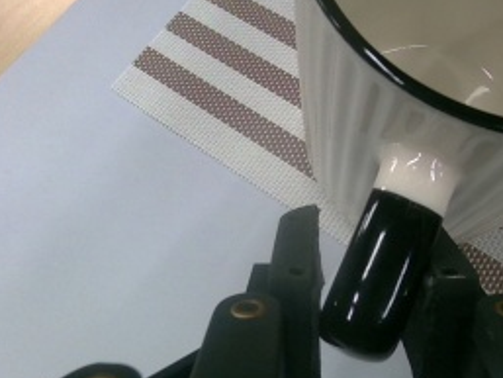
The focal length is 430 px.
Q1. Answer farther or closer: relative to the camera, which way must the mug located at [447, 75] move to reach the black handle located at [368, 302]?
A1. closer

Q2. I need the black handle located at [368, 302] at the mug located at [447, 75]. Do I move it left or right in the picture?
A2. right

Q3. Is the 3 cm opening of the gripper too small for the black handle located at [368, 302]? Answer yes or no.
A3. no

Q4. To bring the mug located at [447, 75] to the striped placemat located at [210, 79], is the motion to the right or to the left in the image?
A4. left

Q5. Toward the black handle located at [368, 302]: does the striped placemat located at [210, 79] go closer to the camera or farther from the camera?
A5. closer

Q6. In the wrist camera image, which vertical direction is the striped placemat located at [210, 79] from the black handle located at [368, 302]? Reply with down or up.
A6. up

Q7. The mug located at [447, 75] remains still. In the picture, must the black handle located at [368, 302] travel down or up to get to it?
A7. up

